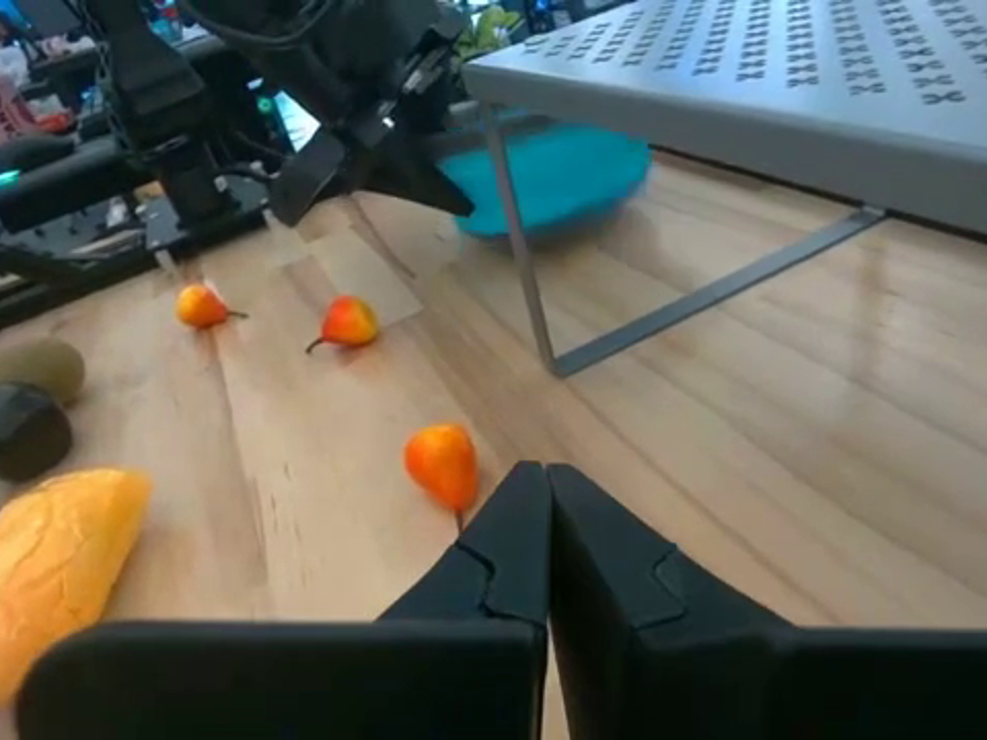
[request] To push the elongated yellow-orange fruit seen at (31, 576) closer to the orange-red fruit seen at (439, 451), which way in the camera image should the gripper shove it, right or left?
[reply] right
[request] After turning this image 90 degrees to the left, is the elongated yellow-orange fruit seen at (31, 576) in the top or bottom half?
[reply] bottom
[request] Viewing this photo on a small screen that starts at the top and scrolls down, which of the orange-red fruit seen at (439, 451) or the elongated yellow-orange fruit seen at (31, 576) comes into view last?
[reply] the elongated yellow-orange fruit
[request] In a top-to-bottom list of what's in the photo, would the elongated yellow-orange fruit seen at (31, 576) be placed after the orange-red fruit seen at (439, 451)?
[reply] yes
